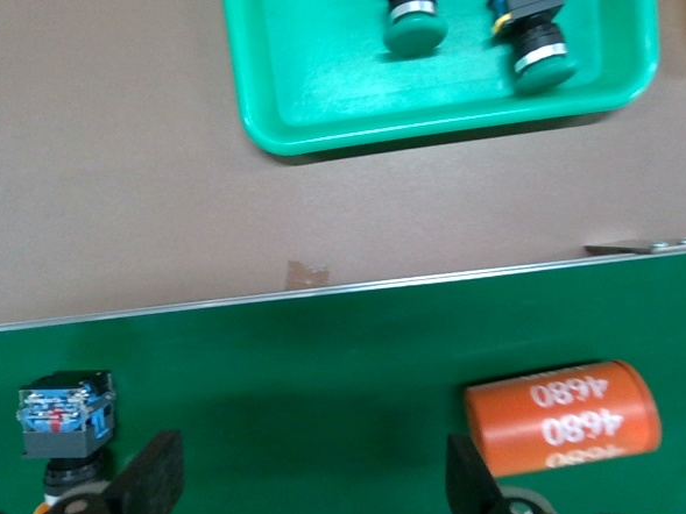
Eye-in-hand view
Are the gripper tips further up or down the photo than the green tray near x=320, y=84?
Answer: down
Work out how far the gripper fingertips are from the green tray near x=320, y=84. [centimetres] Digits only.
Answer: 23.2
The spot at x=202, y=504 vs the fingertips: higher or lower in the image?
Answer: lower
